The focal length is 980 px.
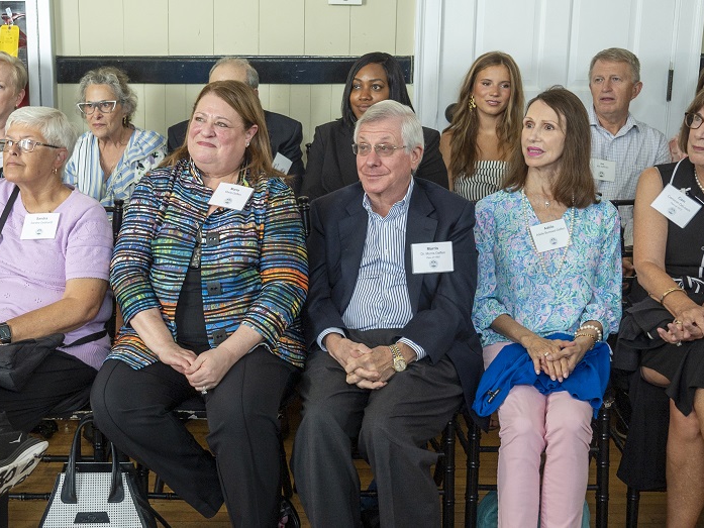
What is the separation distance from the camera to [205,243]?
107 inches

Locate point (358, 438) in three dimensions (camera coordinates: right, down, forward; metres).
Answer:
(0.01, 0.46, 2.58)

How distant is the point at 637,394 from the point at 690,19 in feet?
9.30

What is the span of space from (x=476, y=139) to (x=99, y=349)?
6.20 feet

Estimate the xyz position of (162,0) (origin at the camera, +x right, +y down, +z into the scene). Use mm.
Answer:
(-948, -1316, 4857)

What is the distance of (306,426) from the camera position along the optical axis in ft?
8.16

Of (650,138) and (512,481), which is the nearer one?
(512,481)

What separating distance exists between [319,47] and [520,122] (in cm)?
142

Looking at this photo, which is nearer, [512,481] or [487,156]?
[512,481]

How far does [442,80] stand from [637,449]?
2590 mm

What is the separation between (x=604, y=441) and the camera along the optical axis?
2686mm

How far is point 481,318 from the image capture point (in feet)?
9.43

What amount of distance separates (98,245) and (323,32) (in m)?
2.50

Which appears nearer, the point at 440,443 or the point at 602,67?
the point at 440,443

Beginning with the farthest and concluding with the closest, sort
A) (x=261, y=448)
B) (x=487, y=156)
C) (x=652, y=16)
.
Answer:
(x=652, y=16), (x=487, y=156), (x=261, y=448)

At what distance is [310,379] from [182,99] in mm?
2691

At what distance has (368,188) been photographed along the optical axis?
9.13 feet

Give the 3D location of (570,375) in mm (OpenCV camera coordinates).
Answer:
(579, 296, 2675)

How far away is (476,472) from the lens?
2704 mm

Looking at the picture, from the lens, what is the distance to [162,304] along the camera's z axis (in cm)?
271

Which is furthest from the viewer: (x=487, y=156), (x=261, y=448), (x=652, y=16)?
(x=652, y=16)

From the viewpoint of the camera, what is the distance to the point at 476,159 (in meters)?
3.95

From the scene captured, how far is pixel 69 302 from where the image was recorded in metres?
2.70
